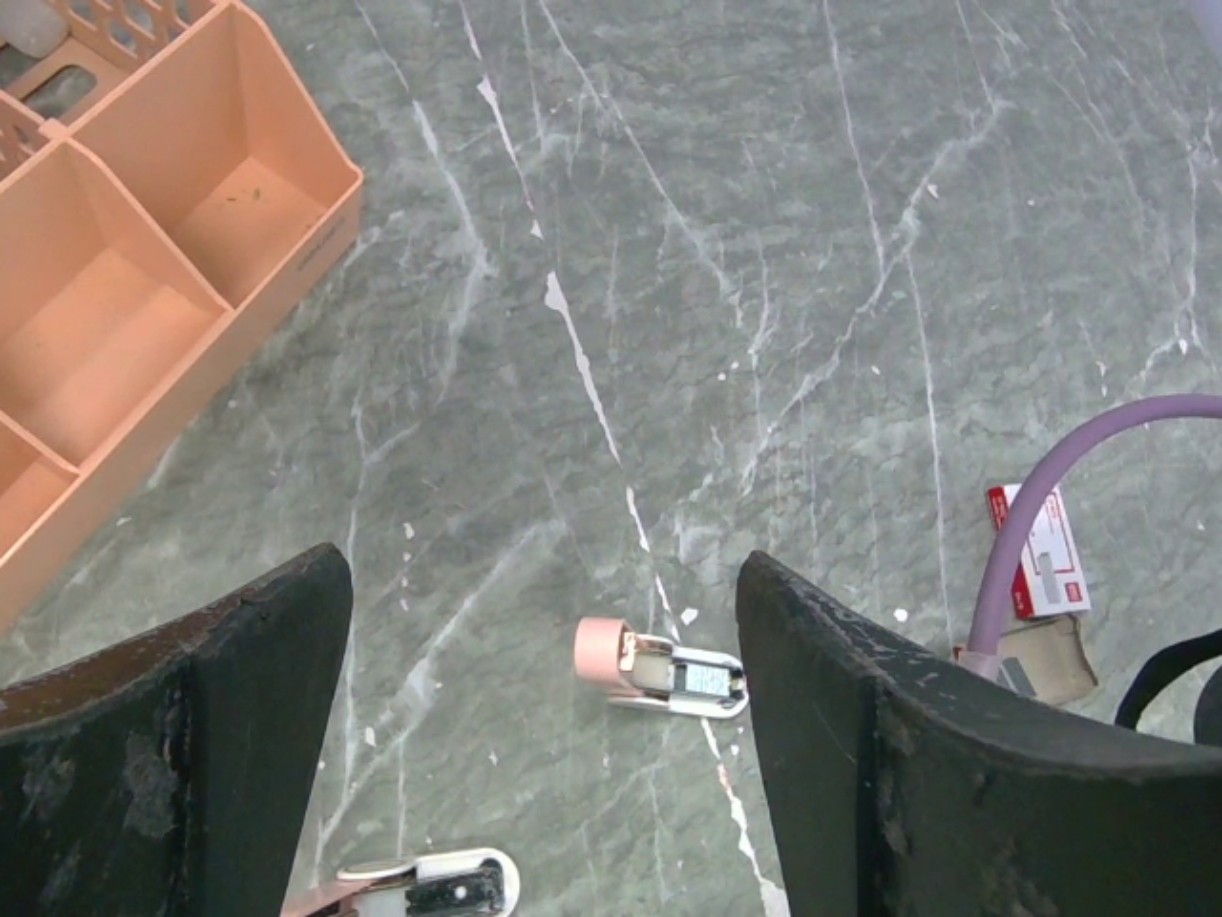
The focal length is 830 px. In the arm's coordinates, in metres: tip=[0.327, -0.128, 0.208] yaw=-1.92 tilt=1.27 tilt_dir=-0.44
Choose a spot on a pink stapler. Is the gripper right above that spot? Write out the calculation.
Pink stapler: at (659, 673)
Spot straight below the gripper: (419, 678)
Error right in the picture ≈ 0.094 m
Error up in the picture ≈ 0.004 m
Picture right, in the arm's axes = (cos(yaw), sin(yaw)) = (cos(-1.92), sin(-1.92)) = (-0.342, -0.940)
Picture up, in the arm's axes = (-sin(yaw), cos(yaw)) = (0.940, -0.342)
Move = error right · picture right + error up · picture up = 0.094 · (-0.342, -0.940) + 0.004 · (0.940, -0.342) = (-0.028, -0.090) m
Target = tip + move = (0.327, -0.128) + (-0.028, -0.090) = (0.299, -0.218) m
Distance to move = √((-0.028)² + (-0.090)²) = 0.094 m
Lined up (within 0.02 m)? 0.094 ≥ 0.02, so no
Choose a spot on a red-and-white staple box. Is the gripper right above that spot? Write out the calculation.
Red-and-white staple box: at (1041, 556)
Spot straight below the gripper: (419, 678)
Error right in the picture ≈ 0.309 m
Error up in the picture ≈ 0.072 m
Picture right, in the arm's axes = (cos(yaw), sin(yaw)) = (cos(-1.92), sin(-1.92)) = (-0.342, -0.940)
Picture up, in the arm's axes = (-sin(yaw), cos(yaw)) = (0.940, -0.342)
Move = error right · picture right + error up · picture up = 0.309 · (-0.342, -0.940) + 0.072 · (0.940, -0.342) = (-0.038, -0.315) m
Target = tip + move = (0.327, -0.128) + (-0.038, -0.315) = (0.289, -0.443) m
Distance to move = √((-0.038)² + (-0.315)²) = 0.317 m
Lined up (within 0.02 m)? 0.317 ≥ 0.02, so no
